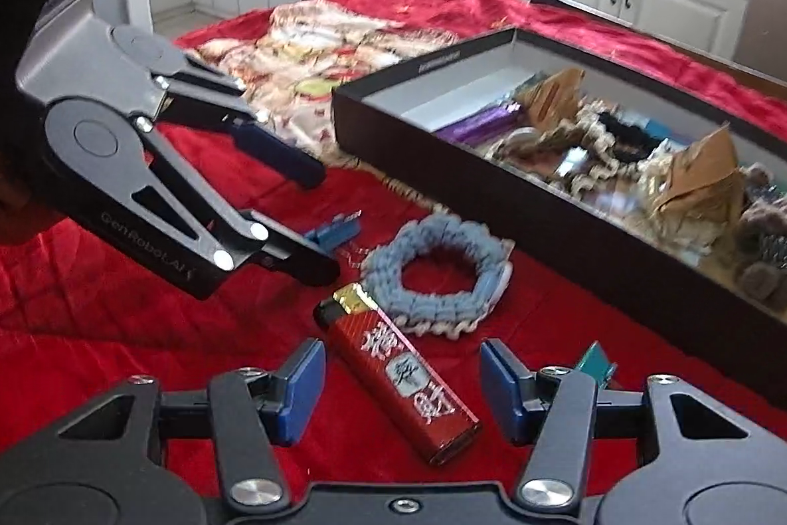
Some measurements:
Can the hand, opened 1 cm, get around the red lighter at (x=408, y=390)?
No.
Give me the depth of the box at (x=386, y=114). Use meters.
The camera is 0.267 m from the box at (x=386, y=114).
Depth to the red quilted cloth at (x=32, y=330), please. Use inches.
Looks like 7.3 in.
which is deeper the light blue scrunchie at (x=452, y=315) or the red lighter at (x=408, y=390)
Looks like the light blue scrunchie.
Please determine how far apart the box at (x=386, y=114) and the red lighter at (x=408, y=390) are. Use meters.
I get 0.155 m.
